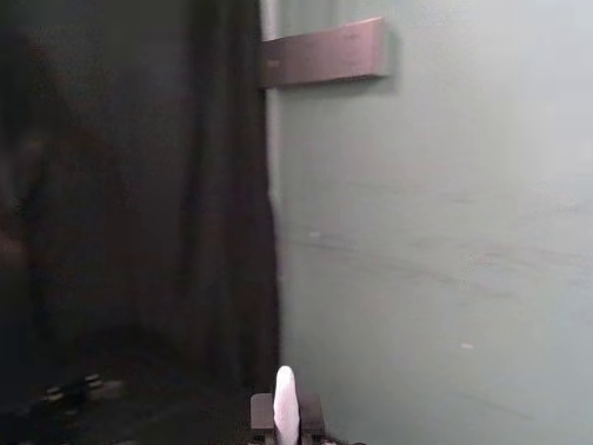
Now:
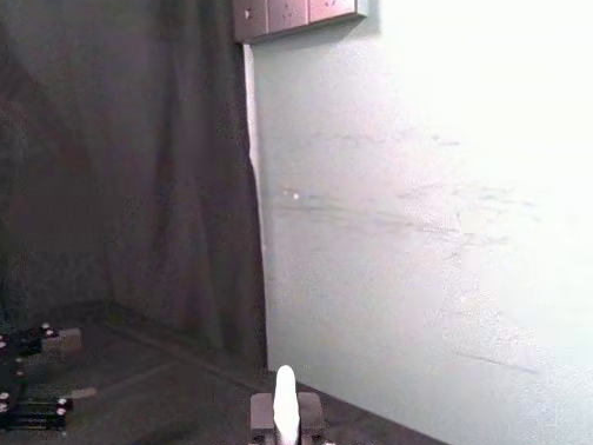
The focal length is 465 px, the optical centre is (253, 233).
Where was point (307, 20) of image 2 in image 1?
[330, 75]
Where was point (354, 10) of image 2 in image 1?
[375, 71]
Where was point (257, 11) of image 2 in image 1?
[281, 61]
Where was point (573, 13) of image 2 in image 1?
[579, 97]
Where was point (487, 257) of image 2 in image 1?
[490, 309]
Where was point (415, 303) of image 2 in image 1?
[422, 344]
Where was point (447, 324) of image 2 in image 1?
[451, 367]
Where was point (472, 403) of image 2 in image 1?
[471, 441]
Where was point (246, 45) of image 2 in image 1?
[269, 91]
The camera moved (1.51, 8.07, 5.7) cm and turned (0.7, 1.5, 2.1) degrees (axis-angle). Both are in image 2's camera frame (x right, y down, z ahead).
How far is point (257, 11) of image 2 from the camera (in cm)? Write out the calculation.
Match in image 1: (281, 61)
Lens distortion: small
With the camera's turn undone = (281, 61) rotated by (-0.7, -1.5, -2.1) degrees = (263, 67)
Parallax in y = 67 − 11 = 56 px
Pixels from centre = 67 − 233 = -166 px
Depth = (focal length × move down − pixels from centre × move ahead) ÷ parallax = (465 × 8.07 − (-166) × 5.7) ÷ 56 = (3752.55 − (-946.2)) ÷ 56 = 4698.75 ÷ 56 = 83.9 cm
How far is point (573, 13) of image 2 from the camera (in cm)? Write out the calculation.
Match in image 1: (579, 97)
Lens distortion: small
With the camera's turn undone = (579, 97) rotated by (-0.7, -1.5, -2.1) degrees = (555, 94)
Parallax in y = 94 − 13 = 81 px
Pixels from centre = 94 − 233 = -139 px
Depth = (focal length × move down − pixels from centre × move ahead) ÷ parallax = (465 × 8.07 − (-139) × 5.7) ÷ 81 = (3752.55 − (-792.3)) ÷ 81 = 4544.85 ÷ 81 = 56.1 cm
